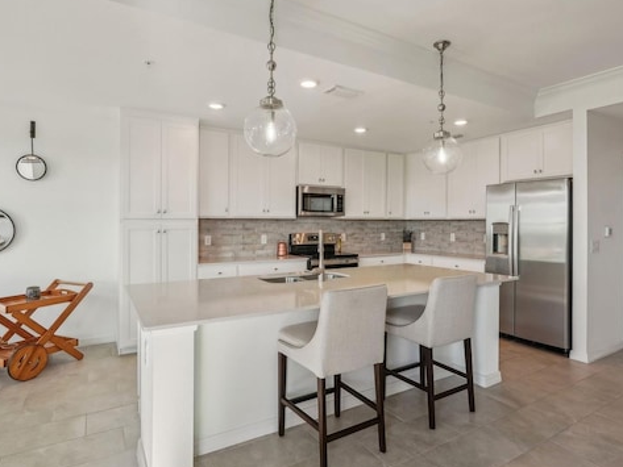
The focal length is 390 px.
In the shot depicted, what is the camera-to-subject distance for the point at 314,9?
7.79 ft

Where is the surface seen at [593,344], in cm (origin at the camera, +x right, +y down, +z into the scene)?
(268, 104, 373)

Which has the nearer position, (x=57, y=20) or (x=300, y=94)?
(x=57, y=20)

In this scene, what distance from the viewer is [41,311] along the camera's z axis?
3942 millimetres

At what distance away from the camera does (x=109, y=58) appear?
257 cm

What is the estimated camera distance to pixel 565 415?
265cm

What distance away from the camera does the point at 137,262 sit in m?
3.88

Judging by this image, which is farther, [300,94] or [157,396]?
[300,94]

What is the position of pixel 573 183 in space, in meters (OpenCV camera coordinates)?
(2.51, -0.48, 3.69)

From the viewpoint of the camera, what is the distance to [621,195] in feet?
13.2

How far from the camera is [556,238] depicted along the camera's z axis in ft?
12.4

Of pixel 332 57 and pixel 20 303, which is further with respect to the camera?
pixel 20 303

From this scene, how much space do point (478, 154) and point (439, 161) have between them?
94.2 inches

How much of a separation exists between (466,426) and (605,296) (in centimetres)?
241

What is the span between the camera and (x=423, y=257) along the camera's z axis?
549 centimetres

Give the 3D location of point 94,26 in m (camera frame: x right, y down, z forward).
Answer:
(-1.19, -1.14, 2.16)

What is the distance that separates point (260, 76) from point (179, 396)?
7.01 feet

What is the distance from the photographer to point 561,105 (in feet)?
12.1

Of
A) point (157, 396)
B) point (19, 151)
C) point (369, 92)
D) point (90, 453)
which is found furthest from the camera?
point (19, 151)

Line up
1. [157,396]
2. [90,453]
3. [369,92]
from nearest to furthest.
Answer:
[157,396], [90,453], [369,92]

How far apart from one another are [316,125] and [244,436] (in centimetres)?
304

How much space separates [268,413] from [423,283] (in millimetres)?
1349

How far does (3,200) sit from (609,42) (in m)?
5.23
